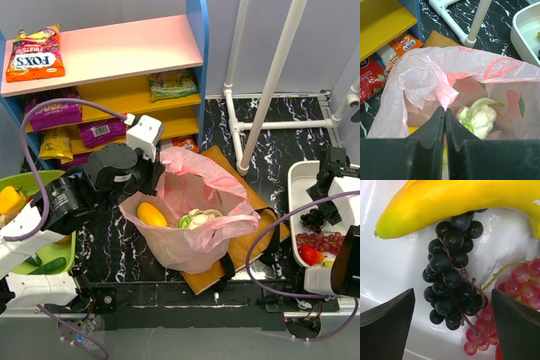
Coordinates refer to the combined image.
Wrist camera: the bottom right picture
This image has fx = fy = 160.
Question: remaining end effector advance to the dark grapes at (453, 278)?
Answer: Approx. 10 mm

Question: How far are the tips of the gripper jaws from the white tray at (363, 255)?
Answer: Approx. 116 mm

